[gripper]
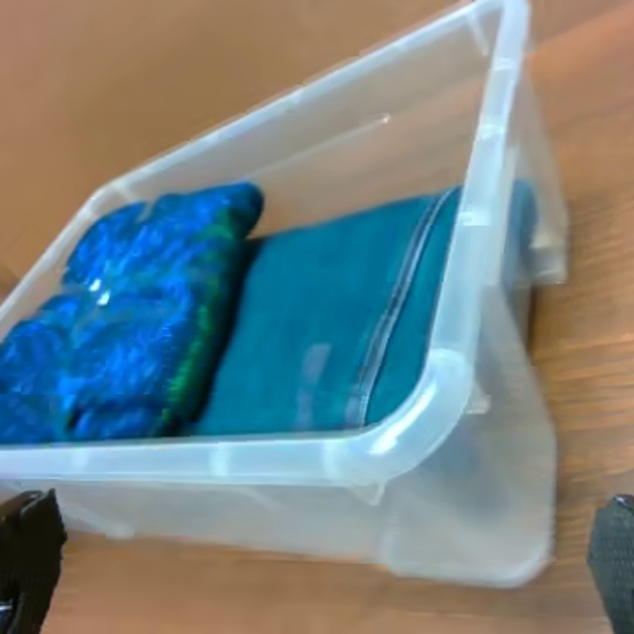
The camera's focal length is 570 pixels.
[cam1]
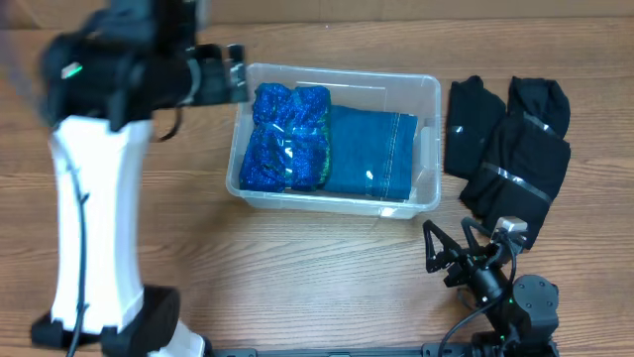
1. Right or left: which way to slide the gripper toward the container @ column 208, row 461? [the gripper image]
left
